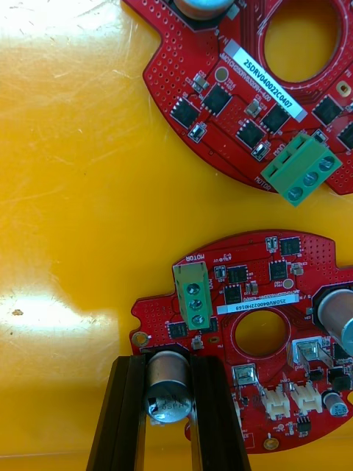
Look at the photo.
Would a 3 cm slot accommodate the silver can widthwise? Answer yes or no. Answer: yes
